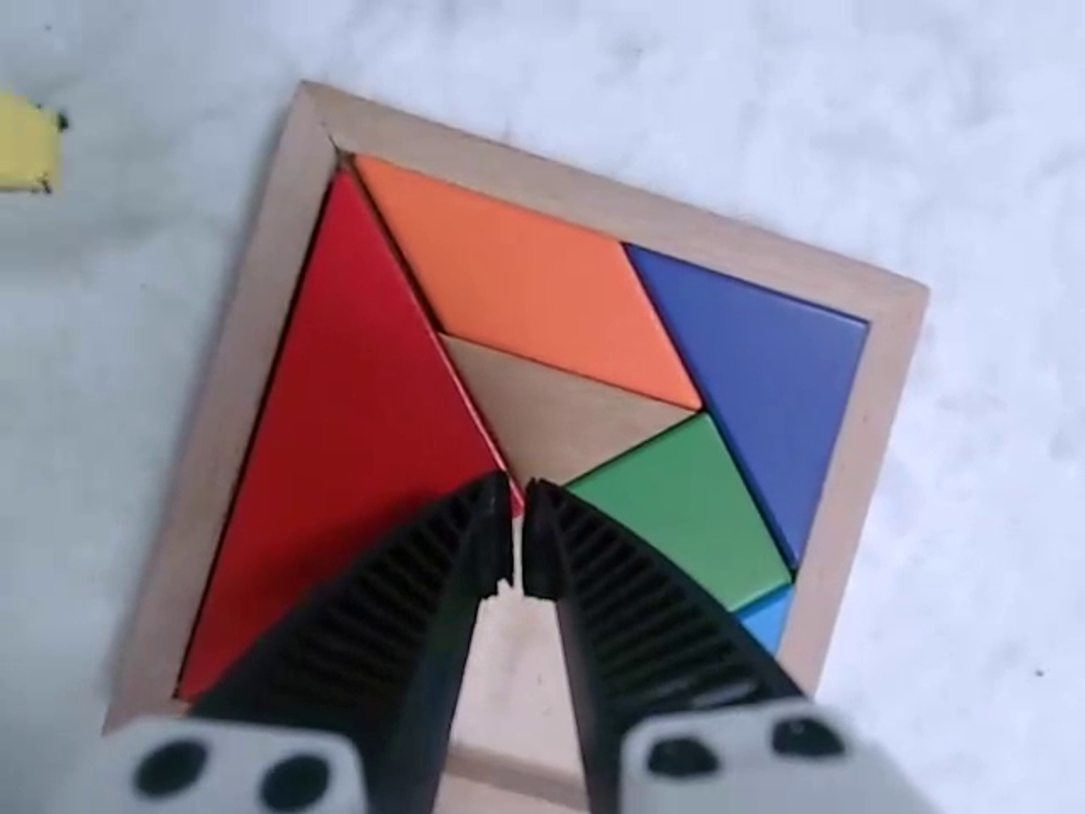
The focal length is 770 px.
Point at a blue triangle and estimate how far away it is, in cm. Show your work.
Location: (770, 356)
Edge pixels: (707, 407), (865, 324)
Size in pixels = √((865 - 707)² + (407 - 324)²) = 178 px
Real size ≈ 3.3 cm
Depth = focal length · real size / size in pixels = 770 · 3.3 / 178 = 14.3 cm
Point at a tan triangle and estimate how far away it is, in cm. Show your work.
Location: (560, 423)
Edge pixels: (535, 476), (567, 373)
Size in pixels = √((567 - 535)² + (476 - 373)²) = 108 px
Real size ≈ 1.9 cm
Depth = focal length · real size / size in pixels = 770 · 1.9 / 108 = 13.5 cm
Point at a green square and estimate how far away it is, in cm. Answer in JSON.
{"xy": [675, 487], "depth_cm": 13.8}
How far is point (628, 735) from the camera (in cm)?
7.7
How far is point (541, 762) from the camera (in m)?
0.142
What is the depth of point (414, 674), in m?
0.089
